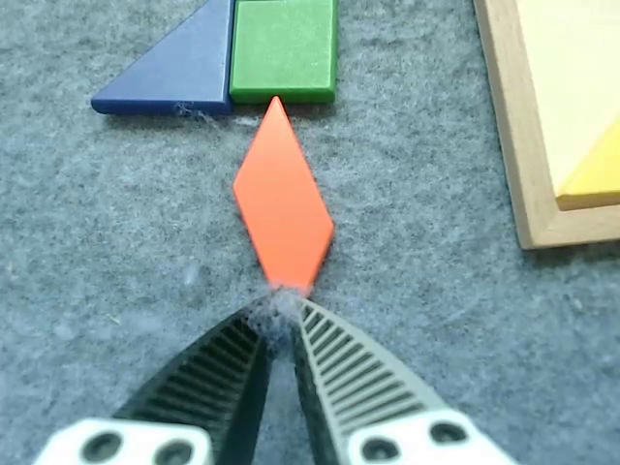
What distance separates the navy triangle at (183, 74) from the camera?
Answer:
About 14.4 centimeters.
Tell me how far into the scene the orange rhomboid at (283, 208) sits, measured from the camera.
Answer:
About 13.3 centimeters.
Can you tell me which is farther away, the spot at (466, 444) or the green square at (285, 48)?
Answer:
The green square at (285, 48).
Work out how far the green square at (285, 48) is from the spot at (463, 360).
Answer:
About 11.2 centimeters.
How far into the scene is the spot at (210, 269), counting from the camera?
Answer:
About 14.0 centimeters.
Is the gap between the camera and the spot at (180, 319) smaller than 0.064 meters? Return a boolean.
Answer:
False
